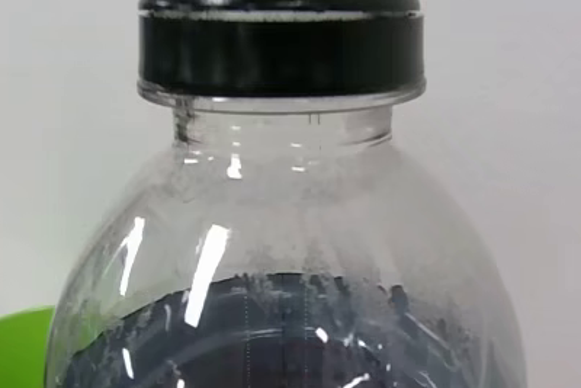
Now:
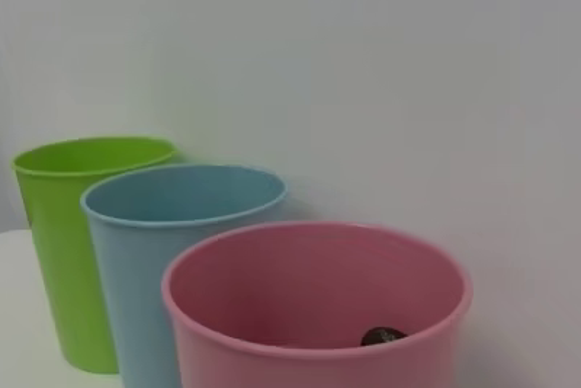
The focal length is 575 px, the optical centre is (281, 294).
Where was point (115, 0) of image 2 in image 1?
[19, 148]
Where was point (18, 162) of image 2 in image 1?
out of view
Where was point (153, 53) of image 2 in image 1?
[70, 213]
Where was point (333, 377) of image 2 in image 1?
out of view
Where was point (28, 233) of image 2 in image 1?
out of view
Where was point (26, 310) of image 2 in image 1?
out of view
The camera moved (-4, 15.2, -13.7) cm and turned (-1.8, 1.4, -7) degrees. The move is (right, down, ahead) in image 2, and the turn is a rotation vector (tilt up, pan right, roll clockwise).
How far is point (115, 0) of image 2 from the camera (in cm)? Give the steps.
Match in image 1: (19, 148)
Lens distortion: small
Corrected for the turn = (19, 148) rotated by (1.8, -1.4, 7) degrees = (21, 94)
Shift in x = 21 - 115 = -94 px
Pixels from centre = 21 - 281 = -260 px
Depth = (focal length · move right - pixels from centre · move ahead) / shift = (575 · (-4) - (-260) · (-13.7)) / (-94) = (-2300 - 3562) / (-94) = -5862 / (-94) = 62.4 cm
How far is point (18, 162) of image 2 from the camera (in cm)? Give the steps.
Match in image 1: out of view, so can't triangulate
Depth by eye ≈ 56.5 cm
